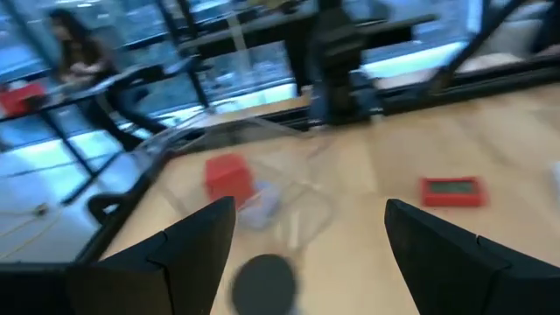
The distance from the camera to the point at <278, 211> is 37.6 cm.
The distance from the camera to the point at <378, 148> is 43.2 cm.
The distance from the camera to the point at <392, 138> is 44.2 cm.
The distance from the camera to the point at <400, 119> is 48.1 cm.
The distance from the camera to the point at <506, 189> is 30.8 cm.
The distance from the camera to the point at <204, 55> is 95.1 cm.
